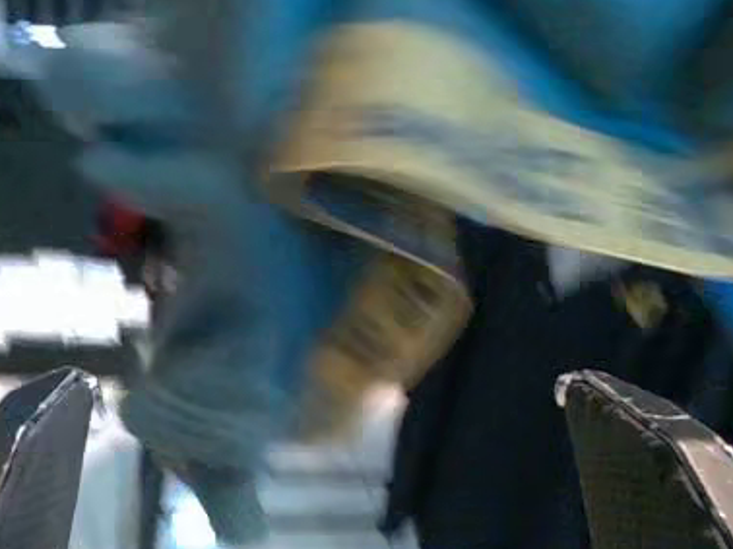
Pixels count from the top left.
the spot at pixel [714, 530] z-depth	0.080 m.
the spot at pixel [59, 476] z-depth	0.090 m.
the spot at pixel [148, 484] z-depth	0.988 m.
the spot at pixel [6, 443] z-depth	0.078 m.
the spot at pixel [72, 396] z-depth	0.090 m.
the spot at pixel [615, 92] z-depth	0.165 m.
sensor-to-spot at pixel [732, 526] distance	0.079 m.
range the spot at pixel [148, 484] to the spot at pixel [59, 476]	0.963 m.
